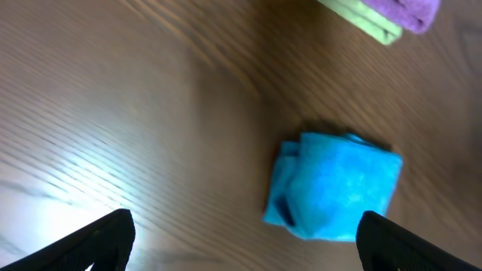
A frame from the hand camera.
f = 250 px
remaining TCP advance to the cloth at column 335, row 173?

6.0 inches

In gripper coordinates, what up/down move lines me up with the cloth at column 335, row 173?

3.3 inches down

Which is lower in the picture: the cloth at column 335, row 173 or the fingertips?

the fingertips

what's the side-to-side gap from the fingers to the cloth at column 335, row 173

4.0 inches right

